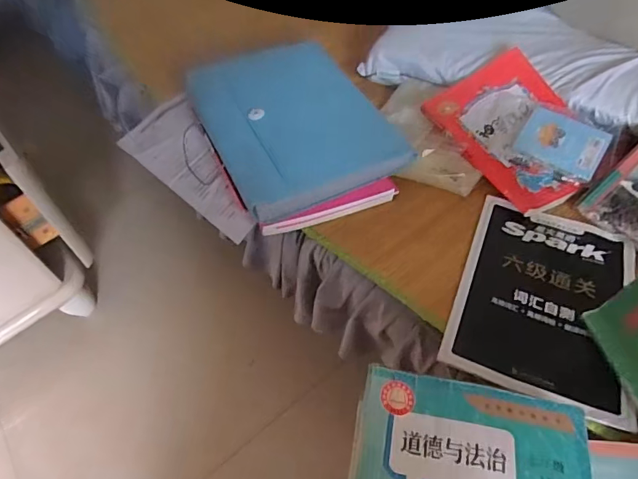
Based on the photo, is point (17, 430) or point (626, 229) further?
point (17, 430)

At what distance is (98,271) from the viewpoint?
1.117 meters

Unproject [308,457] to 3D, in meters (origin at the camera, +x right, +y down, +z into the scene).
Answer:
(-0.020, 0.420, 0.885)

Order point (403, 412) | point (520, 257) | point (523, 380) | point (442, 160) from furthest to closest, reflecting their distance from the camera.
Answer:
point (442, 160), point (520, 257), point (523, 380), point (403, 412)

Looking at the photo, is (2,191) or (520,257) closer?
(520,257)

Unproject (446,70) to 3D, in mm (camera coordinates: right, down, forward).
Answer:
(200, -265, 719)

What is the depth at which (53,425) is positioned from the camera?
95.7 cm

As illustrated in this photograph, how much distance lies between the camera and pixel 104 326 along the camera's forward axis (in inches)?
42.19

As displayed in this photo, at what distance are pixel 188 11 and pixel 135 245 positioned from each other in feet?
1.836

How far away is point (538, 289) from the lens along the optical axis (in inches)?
20.66

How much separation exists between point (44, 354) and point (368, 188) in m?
0.851

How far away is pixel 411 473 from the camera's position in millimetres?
365

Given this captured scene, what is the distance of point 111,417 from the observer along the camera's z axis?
996mm

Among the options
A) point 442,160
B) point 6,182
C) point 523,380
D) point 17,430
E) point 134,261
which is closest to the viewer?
point 523,380

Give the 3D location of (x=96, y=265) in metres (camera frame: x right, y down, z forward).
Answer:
(-0.545, 0.064, 1.121)

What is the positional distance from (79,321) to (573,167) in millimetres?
1040

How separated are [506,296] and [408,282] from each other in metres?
0.110

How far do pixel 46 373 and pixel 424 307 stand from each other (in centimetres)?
90.2

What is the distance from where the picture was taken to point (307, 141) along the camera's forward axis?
0.647 metres

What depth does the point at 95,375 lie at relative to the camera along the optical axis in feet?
3.383

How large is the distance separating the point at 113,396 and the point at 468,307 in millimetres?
849

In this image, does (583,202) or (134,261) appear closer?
(583,202)

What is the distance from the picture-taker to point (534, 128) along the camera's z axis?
2.116ft
